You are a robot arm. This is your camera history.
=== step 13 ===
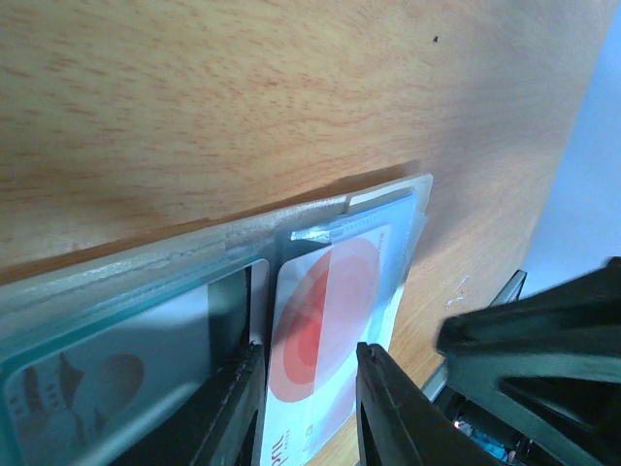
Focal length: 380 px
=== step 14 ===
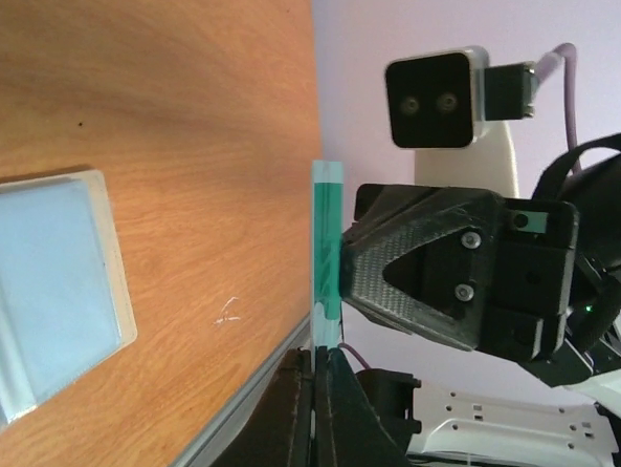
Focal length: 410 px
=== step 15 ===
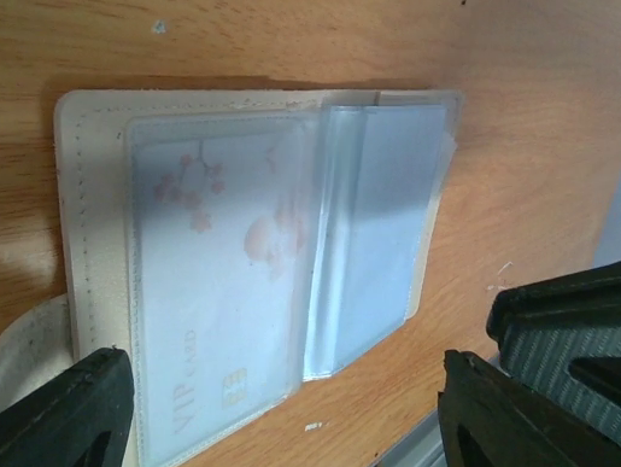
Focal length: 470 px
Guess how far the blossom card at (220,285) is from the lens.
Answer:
Roughly 0.126 m.
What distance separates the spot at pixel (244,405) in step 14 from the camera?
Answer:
That's 0.404 m.
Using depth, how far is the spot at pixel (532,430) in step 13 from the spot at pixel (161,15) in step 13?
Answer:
About 0.158 m apart.
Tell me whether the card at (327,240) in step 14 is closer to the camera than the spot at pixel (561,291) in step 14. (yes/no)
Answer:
yes
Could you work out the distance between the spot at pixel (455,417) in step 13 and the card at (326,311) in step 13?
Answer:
It's about 0.356 m.
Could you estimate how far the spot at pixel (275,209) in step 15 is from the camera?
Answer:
Looks like 0.133 m.
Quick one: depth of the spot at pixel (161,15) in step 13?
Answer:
Somewhere near 0.060 m.
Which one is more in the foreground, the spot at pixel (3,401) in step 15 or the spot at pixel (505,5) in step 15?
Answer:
The spot at pixel (3,401) in step 15 sits closer.
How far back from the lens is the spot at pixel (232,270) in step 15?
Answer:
About 0.128 m.
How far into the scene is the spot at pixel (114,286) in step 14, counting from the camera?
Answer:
Approximately 0.236 m.
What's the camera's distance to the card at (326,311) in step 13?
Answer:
Maybe 0.112 m.
